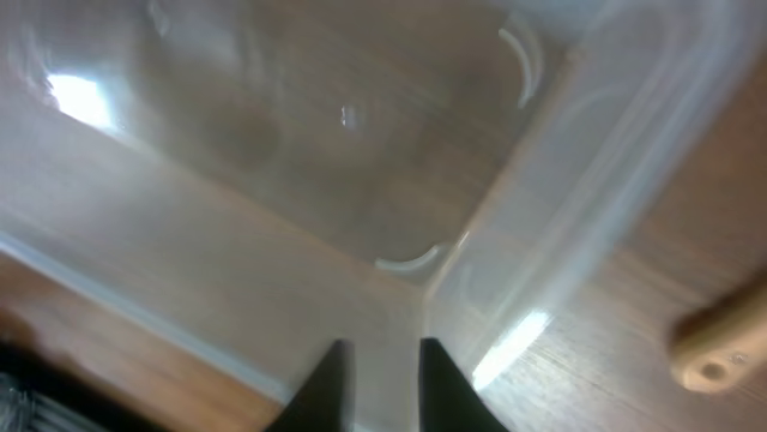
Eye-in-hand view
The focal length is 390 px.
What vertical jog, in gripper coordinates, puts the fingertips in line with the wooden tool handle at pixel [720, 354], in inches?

3.1 in down

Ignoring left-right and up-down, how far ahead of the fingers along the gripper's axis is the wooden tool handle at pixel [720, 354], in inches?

About 3.2 in

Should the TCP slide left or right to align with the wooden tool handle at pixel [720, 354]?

Right

